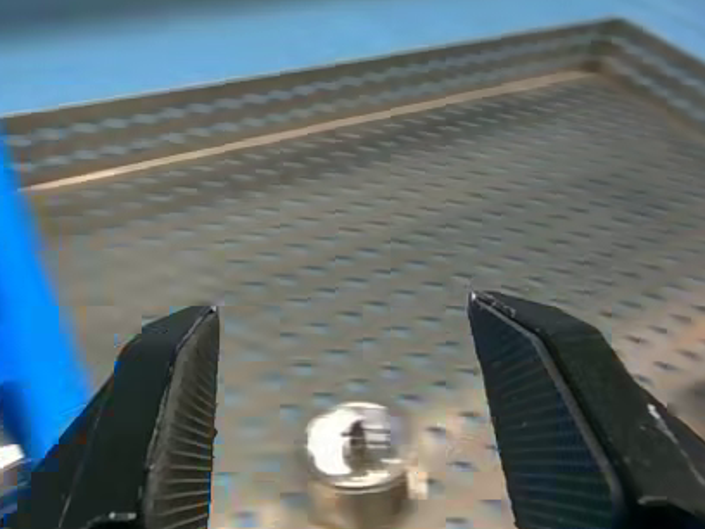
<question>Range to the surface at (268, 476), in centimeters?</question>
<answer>21.5cm</answer>
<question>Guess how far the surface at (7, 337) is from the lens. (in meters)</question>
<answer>0.170m</answer>
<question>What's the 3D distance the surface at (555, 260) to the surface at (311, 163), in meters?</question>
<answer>0.123m</answer>
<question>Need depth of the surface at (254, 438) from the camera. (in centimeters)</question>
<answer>22.2cm</answer>
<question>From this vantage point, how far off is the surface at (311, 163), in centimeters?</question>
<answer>33.6cm</answer>
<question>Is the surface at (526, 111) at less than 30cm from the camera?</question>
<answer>no</answer>
